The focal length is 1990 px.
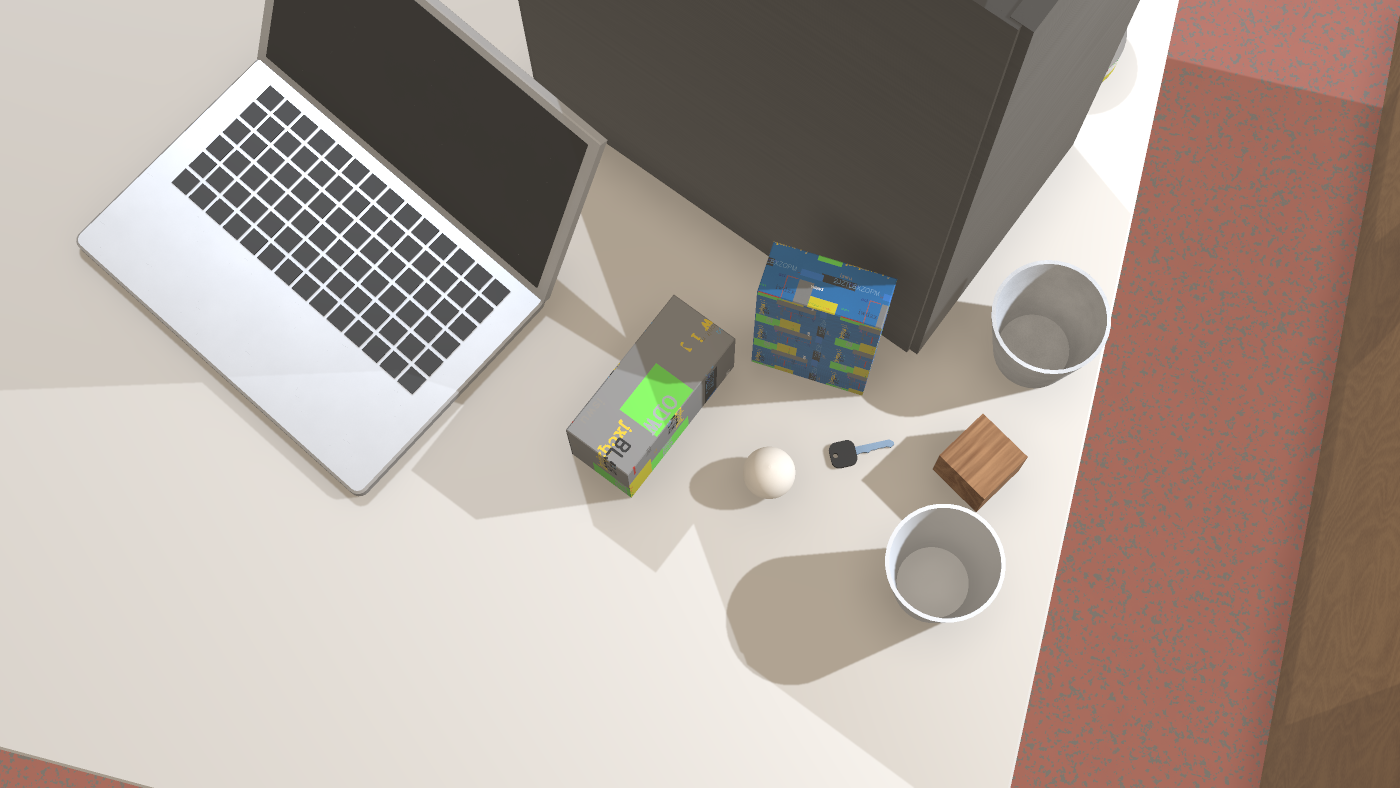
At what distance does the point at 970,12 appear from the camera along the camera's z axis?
1017 mm

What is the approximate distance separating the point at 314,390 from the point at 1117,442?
985 millimetres

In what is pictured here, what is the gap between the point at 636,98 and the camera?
145.8 cm

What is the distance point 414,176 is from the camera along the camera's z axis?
1559 mm

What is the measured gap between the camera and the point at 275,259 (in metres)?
1.56

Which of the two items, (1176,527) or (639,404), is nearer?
(639,404)

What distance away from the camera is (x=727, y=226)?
5.163 feet

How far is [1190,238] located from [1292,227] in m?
0.12

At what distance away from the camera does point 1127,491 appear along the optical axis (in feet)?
7.05

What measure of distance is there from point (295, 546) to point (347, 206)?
0.27m

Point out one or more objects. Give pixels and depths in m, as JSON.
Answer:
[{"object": "cube", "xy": [979, 462], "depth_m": 1.478}]

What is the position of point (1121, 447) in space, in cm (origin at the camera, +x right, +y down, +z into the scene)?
(45.8, 5.8, 216.3)

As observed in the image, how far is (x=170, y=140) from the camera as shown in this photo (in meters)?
1.60

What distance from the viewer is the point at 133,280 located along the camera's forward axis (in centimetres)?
155.3

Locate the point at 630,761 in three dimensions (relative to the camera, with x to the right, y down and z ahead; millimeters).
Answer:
(-51, 271, 1466)

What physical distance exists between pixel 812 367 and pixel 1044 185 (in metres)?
0.25

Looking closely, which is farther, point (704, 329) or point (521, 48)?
point (521, 48)

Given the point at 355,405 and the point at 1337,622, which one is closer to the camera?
the point at 355,405
